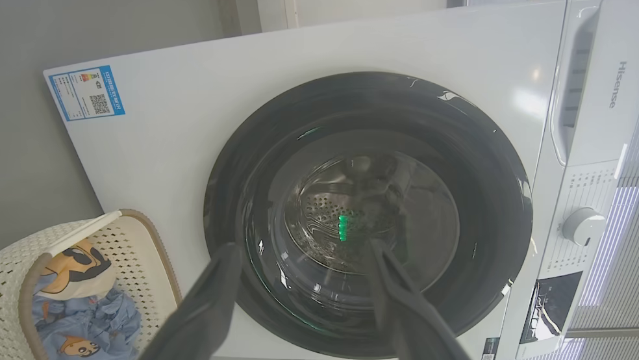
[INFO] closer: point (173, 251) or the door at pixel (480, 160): The door at pixel (480, 160)
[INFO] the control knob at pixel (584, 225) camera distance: 46.0cm
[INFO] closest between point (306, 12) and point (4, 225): Point (4, 225)
